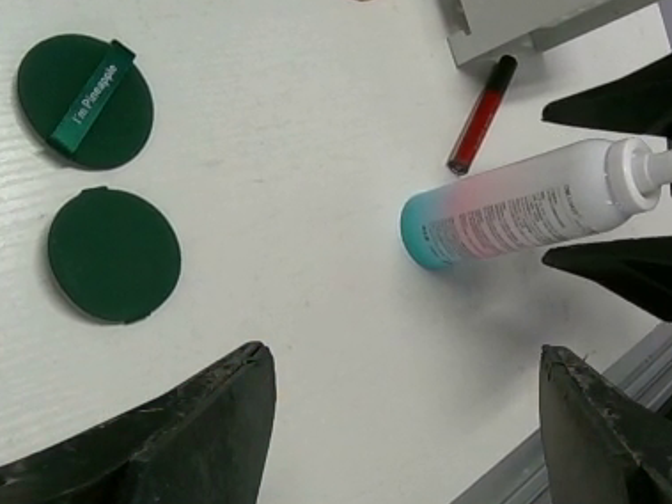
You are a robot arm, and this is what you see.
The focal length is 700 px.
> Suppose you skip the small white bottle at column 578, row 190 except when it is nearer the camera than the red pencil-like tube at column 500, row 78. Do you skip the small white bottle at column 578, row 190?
no
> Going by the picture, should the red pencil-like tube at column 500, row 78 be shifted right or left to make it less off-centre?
left
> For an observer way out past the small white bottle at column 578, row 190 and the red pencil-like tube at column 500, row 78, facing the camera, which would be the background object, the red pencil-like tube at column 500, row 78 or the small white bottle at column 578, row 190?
the small white bottle
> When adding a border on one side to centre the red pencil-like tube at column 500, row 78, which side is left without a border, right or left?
left
